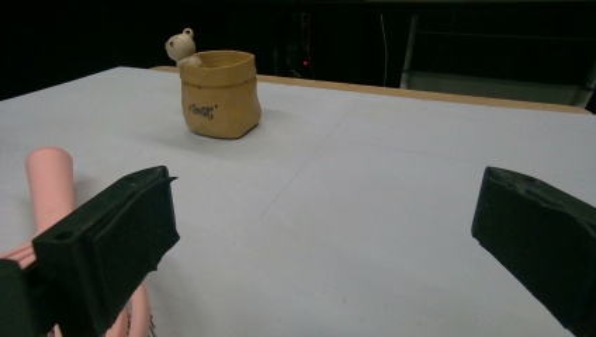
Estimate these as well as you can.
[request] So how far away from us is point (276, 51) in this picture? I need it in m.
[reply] 1.826 m.
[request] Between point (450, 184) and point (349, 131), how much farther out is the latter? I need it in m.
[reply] 0.090 m.
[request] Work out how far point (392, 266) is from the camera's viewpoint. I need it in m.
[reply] 0.177 m.
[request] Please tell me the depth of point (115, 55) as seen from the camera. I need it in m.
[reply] 1.290 m.
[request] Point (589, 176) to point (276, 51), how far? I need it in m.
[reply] 1.773 m.
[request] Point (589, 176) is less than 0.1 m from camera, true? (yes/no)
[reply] No.
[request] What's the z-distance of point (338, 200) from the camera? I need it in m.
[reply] 0.231 m.
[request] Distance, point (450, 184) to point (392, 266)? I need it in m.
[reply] 0.101 m.
